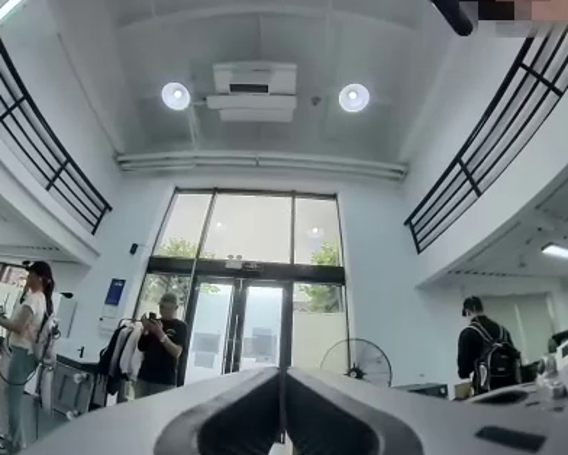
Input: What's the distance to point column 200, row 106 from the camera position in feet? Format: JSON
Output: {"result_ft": 14.1}
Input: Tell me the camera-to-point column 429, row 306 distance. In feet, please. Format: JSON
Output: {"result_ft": 10.2}
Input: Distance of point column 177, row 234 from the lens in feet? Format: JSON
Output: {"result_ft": 12.9}
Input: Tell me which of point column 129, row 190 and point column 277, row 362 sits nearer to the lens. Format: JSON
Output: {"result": "point column 277, row 362"}
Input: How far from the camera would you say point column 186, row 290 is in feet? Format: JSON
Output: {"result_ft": 10.8}
